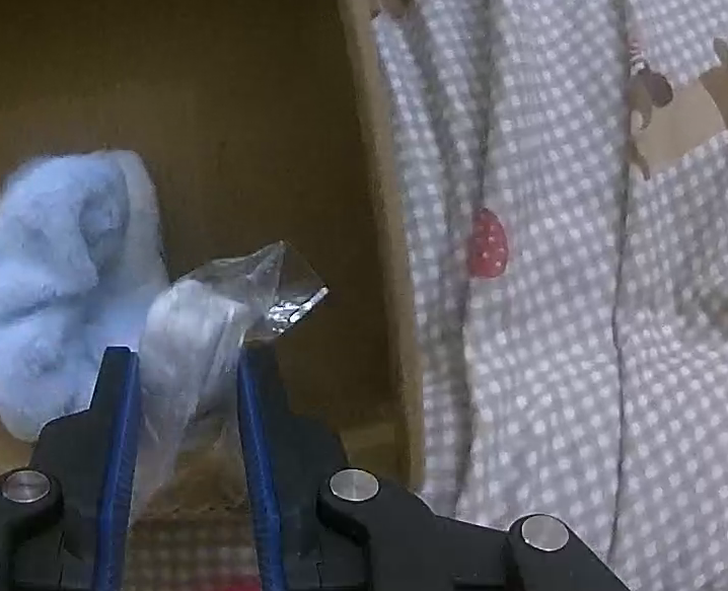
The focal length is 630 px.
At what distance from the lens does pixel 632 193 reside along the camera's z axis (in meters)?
0.220

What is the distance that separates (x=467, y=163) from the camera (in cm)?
22.4

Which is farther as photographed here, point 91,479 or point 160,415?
point 160,415

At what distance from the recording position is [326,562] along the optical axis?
0.247 feet

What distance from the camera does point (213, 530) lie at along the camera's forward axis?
0.641ft

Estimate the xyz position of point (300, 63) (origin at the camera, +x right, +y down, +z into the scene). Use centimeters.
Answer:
(-2.1, -8.5, 21.8)

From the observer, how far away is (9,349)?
0.477 ft

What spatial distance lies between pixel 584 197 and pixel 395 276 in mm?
131

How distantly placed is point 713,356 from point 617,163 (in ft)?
0.263

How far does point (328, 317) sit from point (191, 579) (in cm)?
10.2

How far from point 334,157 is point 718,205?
15.2 cm

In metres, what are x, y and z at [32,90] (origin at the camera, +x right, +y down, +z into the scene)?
(-0.137, -0.086, 0.224)

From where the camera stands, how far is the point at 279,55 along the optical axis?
0.717 ft

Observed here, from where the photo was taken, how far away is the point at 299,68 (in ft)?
0.717

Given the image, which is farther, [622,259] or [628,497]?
[622,259]

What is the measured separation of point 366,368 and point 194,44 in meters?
0.138

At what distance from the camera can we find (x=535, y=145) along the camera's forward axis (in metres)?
0.222

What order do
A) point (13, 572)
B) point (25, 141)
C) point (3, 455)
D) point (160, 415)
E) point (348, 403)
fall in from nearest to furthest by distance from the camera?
point (13, 572) < point (160, 415) < point (3, 455) < point (348, 403) < point (25, 141)

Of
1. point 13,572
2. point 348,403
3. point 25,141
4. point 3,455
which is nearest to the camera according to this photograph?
point 13,572

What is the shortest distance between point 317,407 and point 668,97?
0.587 ft

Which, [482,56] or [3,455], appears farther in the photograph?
[482,56]

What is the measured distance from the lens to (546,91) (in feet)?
0.748

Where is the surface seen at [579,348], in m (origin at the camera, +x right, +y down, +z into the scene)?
(0.078, 0.020, 0.214)
